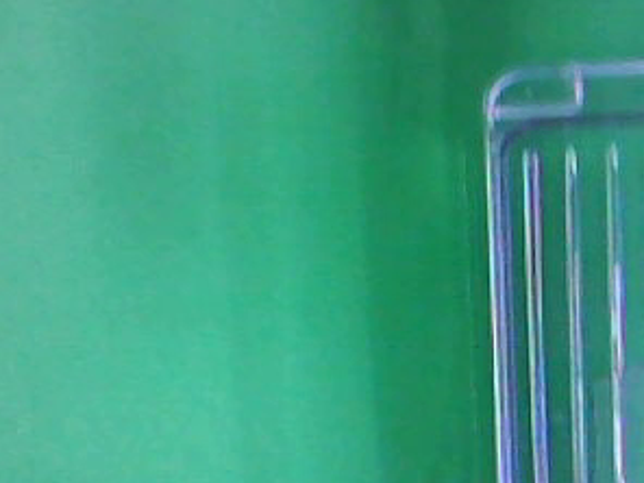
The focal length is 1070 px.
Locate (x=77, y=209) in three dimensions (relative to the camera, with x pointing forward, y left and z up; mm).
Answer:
(288, 65, 8)

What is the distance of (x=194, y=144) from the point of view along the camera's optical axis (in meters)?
0.29

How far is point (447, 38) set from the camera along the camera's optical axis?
0.28 m

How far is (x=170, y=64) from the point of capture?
0.930 feet

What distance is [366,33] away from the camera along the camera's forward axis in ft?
0.93

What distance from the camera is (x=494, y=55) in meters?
0.28

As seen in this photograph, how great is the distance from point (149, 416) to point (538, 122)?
0.13 metres

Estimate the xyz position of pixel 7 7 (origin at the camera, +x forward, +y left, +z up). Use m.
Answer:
(0.282, 0.081, 0.061)

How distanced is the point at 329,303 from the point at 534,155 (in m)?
0.07

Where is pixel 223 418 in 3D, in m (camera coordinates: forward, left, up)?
(0.296, 0.027, -0.048)

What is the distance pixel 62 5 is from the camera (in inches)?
11.09

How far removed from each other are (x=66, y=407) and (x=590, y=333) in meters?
0.14

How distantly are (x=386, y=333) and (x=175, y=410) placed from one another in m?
0.06

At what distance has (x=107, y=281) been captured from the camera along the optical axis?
290 mm

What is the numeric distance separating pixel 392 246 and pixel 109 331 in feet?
0.26

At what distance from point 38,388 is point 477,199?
0.423 ft

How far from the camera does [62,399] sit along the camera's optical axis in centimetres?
29.4

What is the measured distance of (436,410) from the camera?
0.971 feet
